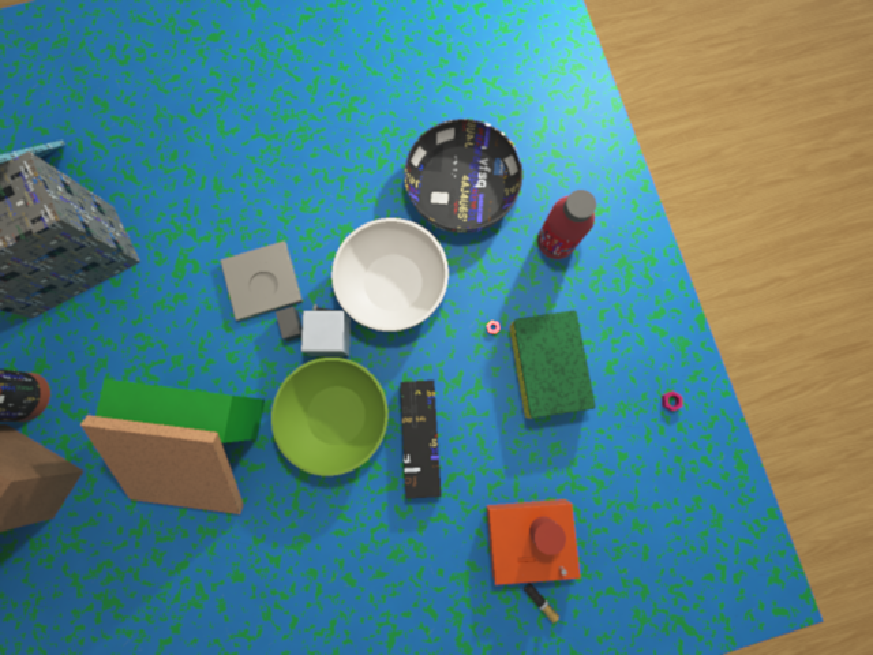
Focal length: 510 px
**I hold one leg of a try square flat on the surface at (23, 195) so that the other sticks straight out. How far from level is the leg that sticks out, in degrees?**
Approx. 90°.

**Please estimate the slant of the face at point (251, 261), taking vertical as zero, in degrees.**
Approx. 90°.

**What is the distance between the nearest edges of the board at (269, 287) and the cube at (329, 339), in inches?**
Approx. 1 inch.

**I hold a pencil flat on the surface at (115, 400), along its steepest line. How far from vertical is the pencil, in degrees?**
Approx. 90°.

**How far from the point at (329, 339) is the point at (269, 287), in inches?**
Approx. 4 inches.

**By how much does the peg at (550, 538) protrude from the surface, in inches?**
Approx. 1 inch.

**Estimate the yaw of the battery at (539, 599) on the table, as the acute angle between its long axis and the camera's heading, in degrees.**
Approx. 43°.

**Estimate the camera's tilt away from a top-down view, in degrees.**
Approx. 10°.

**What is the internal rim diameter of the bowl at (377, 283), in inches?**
Approx. 5 inches.

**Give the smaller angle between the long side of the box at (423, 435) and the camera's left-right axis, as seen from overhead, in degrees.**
Approx. 87°.

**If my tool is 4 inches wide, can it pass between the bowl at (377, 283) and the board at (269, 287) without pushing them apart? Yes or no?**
No.

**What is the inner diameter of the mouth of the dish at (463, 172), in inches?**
Approx. 5 inches.

